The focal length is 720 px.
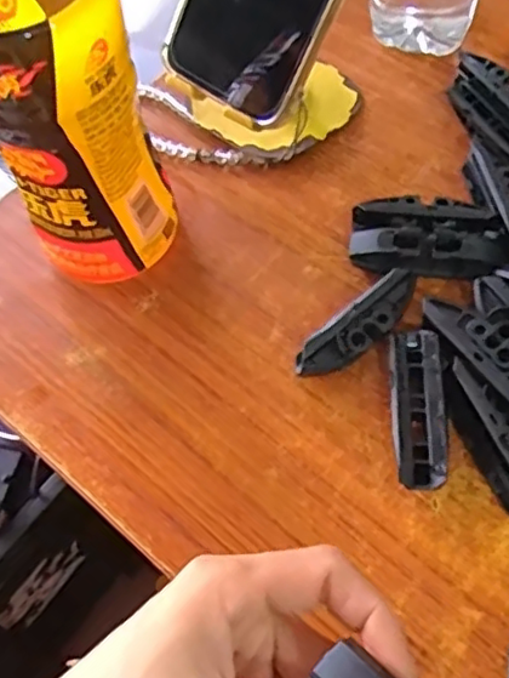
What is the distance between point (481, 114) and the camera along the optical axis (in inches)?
15.40

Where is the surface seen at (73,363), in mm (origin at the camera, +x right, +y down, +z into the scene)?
(-87, 11, 352)

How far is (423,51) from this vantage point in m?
0.44

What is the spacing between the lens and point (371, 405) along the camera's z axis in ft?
1.08

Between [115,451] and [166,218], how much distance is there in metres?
0.12

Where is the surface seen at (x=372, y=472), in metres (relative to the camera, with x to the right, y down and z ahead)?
(0.051, 0.057, 0.313)

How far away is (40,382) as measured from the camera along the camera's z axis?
350mm

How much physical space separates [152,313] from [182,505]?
9.8cm

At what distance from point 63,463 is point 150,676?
14.2 cm

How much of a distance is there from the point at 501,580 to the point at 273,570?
117 millimetres

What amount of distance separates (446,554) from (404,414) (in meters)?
0.06

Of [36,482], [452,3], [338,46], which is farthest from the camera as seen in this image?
[36,482]

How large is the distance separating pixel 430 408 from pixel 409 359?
1.00 inches

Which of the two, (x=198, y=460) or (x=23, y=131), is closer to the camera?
(x=23, y=131)

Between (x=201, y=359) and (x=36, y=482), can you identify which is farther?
(x=36, y=482)

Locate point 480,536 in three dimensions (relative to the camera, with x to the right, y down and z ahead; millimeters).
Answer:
(93, 81, 297)

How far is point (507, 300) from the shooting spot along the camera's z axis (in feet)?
1.05

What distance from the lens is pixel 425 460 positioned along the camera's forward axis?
300 mm

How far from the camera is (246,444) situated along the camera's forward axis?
1.065 feet

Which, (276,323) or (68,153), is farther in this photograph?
(276,323)

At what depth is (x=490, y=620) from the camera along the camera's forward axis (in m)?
0.28

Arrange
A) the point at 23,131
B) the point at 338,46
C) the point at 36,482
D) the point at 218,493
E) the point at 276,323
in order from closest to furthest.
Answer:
the point at 23,131, the point at 218,493, the point at 276,323, the point at 338,46, the point at 36,482

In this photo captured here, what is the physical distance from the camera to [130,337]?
35.8 cm
